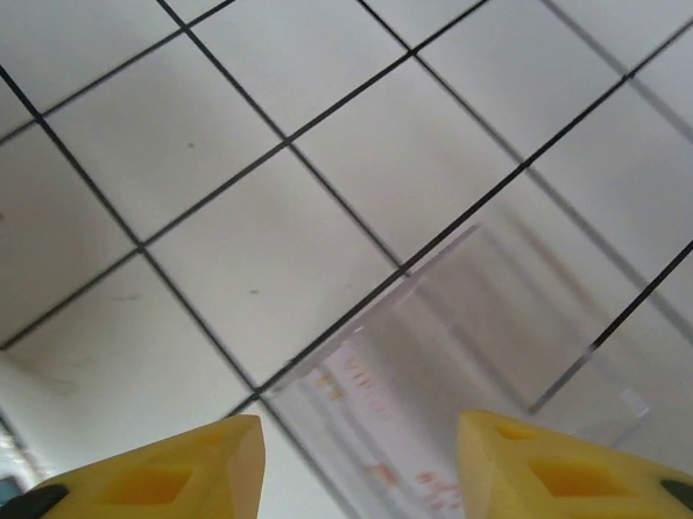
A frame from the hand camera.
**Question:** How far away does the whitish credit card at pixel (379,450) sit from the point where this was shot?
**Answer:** About 21.9cm.

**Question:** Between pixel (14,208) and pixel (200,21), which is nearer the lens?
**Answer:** Pixel (14,208).

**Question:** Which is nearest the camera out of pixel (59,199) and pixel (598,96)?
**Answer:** Pixel (59,199) is closer to the camera.

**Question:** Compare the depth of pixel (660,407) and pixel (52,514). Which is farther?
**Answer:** My answer is pixel (660,407).

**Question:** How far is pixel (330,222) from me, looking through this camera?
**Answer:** Roughly 25.7cm.

